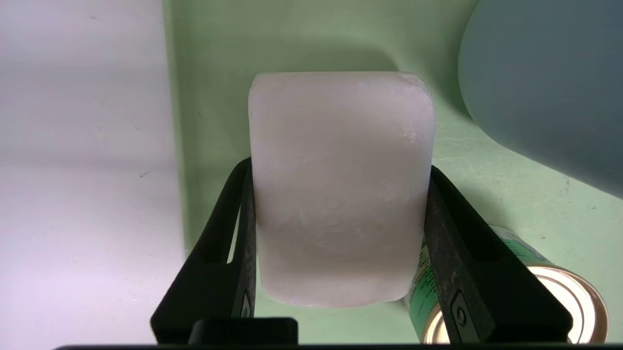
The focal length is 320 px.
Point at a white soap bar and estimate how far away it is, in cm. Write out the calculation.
Position in the image: (340, 189)
Endpoints: (341, 72), (344, 307)
Apparent size = √((344 − 341)² + (307 − 72)²) = 235 px
True size ≈ 8.6 cm
Distance from the camera = focal length × true size / apparent size = 320 × 8.6 / 235 = 11.7 cm
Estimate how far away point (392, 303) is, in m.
0.15
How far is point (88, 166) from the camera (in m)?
0.13
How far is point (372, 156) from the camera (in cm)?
10.3
